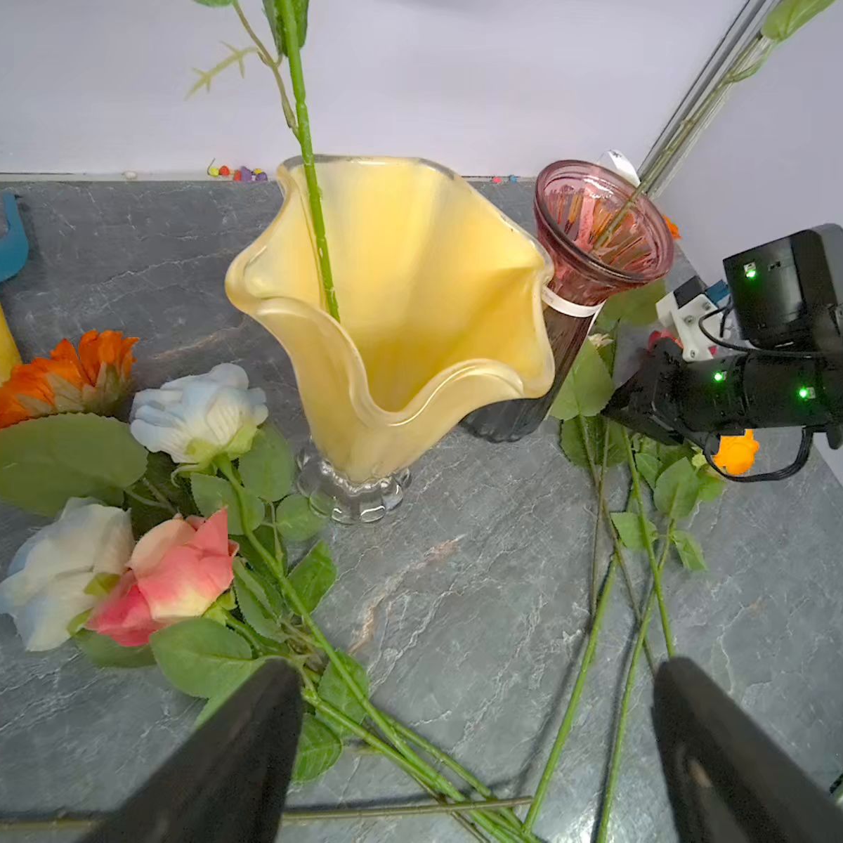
Which way, right or left in the camera's view, would the yellow vase move if kicked on the side turned toward the pink rose at (180, 566)?
(A) left
(B) right
B
A point one quarter of the way from the pink rose at (180, 566) toward the yellow vase lies on which side of the pink rose at (180, 566), left or right?
(A) left
(B) right
B
